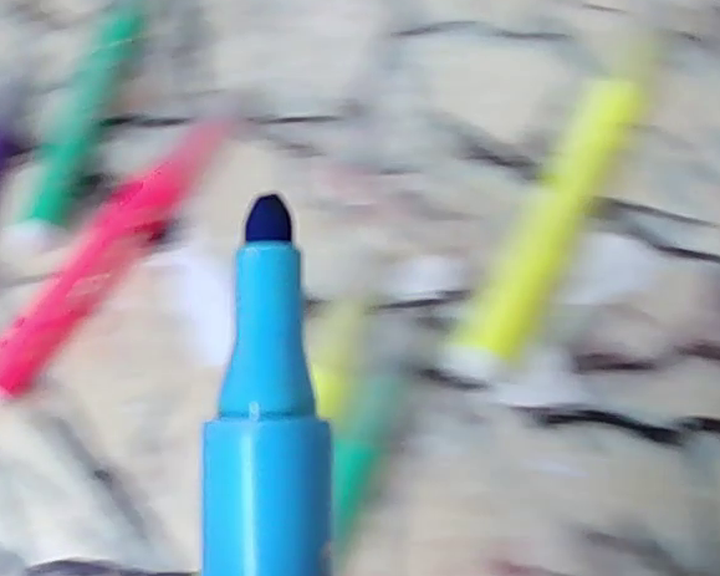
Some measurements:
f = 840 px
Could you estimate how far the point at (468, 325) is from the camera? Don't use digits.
Nine inches
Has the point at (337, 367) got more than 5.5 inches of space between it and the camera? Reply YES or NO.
YES
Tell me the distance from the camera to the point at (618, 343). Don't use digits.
Nine inches
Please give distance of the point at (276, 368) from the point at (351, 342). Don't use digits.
Six inches
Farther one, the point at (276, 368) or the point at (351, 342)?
The point at (351, 342)
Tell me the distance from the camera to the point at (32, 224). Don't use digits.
Eleven inches
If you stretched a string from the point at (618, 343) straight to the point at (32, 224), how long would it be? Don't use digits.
Eight inches
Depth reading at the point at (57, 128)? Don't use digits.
Twelve inches
